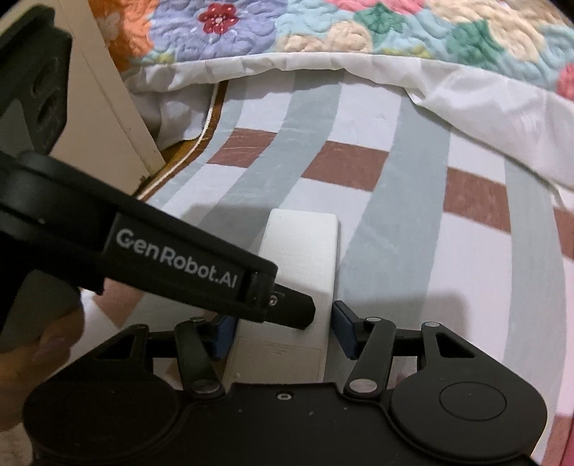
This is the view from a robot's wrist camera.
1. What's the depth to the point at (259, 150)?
297 mm
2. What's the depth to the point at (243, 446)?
39 mm
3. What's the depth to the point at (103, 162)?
256 mm
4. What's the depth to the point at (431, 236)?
184 mm
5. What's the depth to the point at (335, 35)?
217 mm
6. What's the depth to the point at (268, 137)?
307 mm
